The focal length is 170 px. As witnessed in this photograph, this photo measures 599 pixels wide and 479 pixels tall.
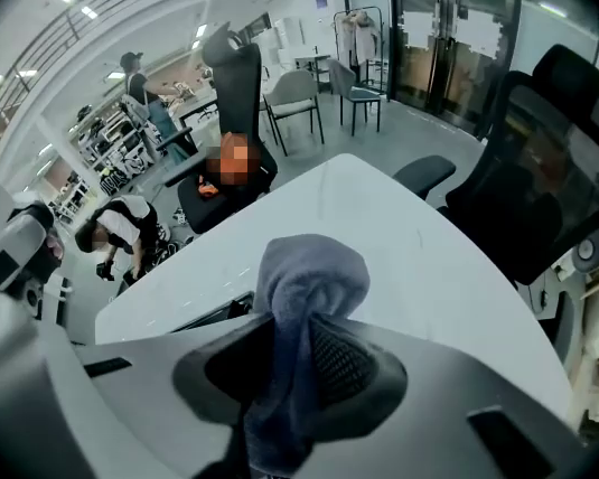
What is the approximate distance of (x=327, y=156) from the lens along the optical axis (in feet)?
5.254

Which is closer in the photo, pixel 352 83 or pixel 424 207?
pixel 424 207

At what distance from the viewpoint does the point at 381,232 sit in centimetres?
23.1

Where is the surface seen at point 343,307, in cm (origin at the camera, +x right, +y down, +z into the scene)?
(2.9, 4.5, 10.8)

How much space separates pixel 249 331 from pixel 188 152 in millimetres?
1201

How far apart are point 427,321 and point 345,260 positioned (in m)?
0.153

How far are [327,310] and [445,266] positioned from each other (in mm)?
197

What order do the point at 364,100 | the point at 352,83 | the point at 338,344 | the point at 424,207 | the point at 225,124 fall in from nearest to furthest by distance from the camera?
the point at 338,344 → the point at 424,207 → the point at 225,124 → the point at 352,83 → the point at 364,100

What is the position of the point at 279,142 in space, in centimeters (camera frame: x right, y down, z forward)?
(-24.0, -117.0, 186.6)

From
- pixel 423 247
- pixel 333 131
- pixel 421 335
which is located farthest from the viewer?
pixel 333 131

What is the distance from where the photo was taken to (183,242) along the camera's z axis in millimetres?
1294

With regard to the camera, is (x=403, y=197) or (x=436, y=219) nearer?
(x=436, y=219)

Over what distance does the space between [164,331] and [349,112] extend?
2.893m

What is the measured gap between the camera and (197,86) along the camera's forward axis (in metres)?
1.478

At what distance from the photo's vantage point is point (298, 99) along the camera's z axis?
120.1 cm

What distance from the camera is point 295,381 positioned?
88 mm

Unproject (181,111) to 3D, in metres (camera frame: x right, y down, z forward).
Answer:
(-1.246, -1.360, 1.305)

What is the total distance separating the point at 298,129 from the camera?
6.565 feet

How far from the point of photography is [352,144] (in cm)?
164.3

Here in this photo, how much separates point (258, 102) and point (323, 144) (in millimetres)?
1339

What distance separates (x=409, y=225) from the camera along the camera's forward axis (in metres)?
0.228

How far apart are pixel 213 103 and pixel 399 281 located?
1.972m

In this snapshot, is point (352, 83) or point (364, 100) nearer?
point (352, 83)
